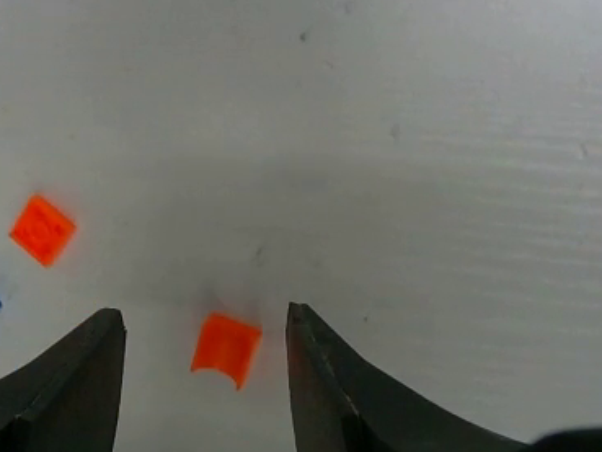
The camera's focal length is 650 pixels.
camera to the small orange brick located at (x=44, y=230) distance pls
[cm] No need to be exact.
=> 20 cm.
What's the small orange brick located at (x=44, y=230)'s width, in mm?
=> 17 mm.
